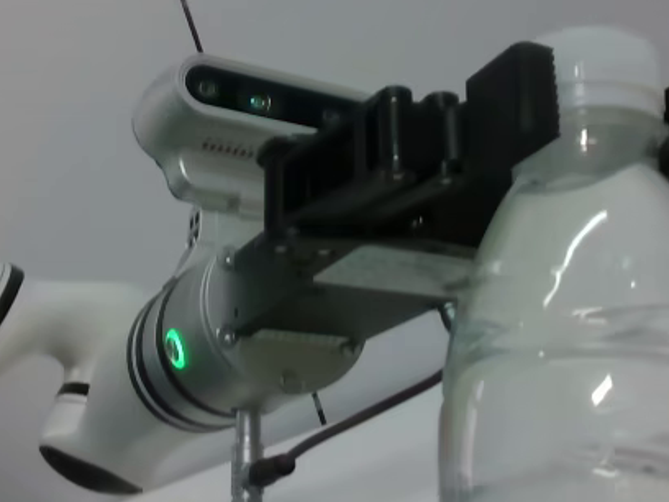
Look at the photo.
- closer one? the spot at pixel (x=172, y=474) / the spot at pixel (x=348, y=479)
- the spot at pixel (x=348, y=479)
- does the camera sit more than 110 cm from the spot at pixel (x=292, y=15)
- no
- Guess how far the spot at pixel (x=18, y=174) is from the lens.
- around 72.7 cm
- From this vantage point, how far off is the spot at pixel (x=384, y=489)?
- around 63.8 cm
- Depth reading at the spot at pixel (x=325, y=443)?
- around 74.6 cm
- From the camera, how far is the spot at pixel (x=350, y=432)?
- around 75.3 cm
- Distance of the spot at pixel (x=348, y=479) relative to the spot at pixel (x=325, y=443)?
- around 7.9 cm
